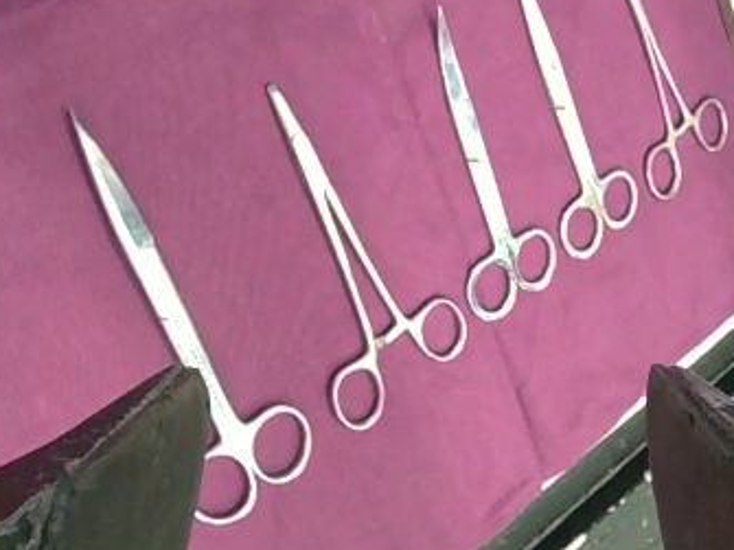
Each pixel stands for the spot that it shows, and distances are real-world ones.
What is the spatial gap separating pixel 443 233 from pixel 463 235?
1.1 cm

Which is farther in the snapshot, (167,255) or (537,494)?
(537,494)

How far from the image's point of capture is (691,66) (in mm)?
462

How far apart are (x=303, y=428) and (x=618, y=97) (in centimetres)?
21.3

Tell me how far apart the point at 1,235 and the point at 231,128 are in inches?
3.32

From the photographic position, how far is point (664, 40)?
1.475 feet

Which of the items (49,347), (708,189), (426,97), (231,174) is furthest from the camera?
(708,189)

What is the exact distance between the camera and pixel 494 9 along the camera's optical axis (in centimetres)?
38.9

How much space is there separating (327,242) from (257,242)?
0.029 m

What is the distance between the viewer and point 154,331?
13.10 inches

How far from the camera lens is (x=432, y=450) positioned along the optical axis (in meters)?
0.410

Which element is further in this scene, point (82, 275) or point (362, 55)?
point (362, 55)

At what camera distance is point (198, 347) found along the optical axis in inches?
13.48

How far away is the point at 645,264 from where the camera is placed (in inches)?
18.40

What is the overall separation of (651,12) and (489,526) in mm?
254

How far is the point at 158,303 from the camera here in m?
0.332

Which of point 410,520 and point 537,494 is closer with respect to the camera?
point 410,520

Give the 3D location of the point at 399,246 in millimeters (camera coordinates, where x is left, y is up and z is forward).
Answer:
(-14, 12, 384)

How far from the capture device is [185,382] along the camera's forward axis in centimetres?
14.2

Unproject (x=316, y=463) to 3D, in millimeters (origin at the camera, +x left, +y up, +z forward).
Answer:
(19, -74, 378)

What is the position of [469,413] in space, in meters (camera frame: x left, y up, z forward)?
(-0.046, -0.061, 0.418)

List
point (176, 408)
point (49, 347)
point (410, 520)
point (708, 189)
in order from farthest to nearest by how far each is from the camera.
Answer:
point (708, 189) → point (410, 520) → point (49, 347) → point (176, 408)

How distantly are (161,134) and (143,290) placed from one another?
0.174ft
